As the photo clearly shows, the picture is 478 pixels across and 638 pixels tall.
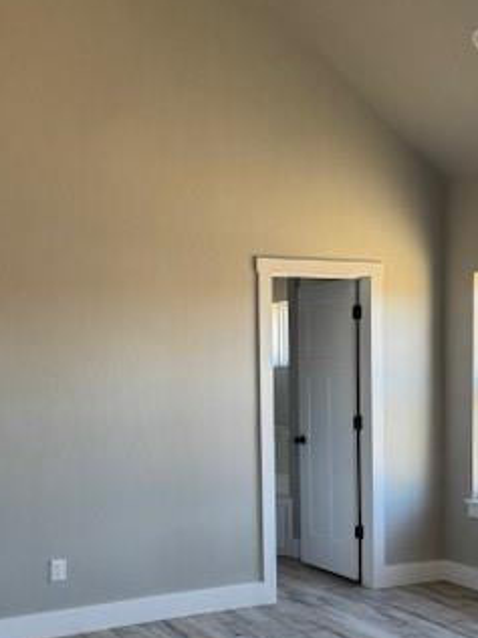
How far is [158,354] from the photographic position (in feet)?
16.9

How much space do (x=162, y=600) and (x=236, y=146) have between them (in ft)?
9.38

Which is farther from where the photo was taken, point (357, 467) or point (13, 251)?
point (357, 467)

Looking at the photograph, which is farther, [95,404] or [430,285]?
[430,285]

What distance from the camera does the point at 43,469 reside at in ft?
15.8

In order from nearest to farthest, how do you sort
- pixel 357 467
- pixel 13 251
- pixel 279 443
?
pixel 13 251
pixel 357 467
pixel 279 443

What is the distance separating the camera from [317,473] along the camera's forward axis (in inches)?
250

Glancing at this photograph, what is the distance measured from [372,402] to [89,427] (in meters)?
1.98

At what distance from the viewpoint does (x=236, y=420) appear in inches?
211

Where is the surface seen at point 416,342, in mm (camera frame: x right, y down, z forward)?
(1260, 170, 5981)

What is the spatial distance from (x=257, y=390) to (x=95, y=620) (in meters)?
1.72

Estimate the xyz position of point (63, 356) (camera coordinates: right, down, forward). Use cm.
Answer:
(-101, 22, 490)

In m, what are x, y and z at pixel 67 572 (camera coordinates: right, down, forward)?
(-1.00, 1.47, 4.82)

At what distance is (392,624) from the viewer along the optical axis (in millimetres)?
4906

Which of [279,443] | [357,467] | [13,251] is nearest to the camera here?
[13,251]

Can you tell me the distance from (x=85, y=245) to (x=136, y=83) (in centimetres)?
102

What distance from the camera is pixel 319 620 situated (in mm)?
5022

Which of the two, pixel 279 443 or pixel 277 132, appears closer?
pixel 277 132

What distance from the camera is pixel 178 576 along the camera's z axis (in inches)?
202

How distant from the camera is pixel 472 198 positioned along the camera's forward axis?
5.84 meters

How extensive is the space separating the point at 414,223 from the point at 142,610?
3.20m

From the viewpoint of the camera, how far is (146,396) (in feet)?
16.7

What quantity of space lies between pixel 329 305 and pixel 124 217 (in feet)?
5.87
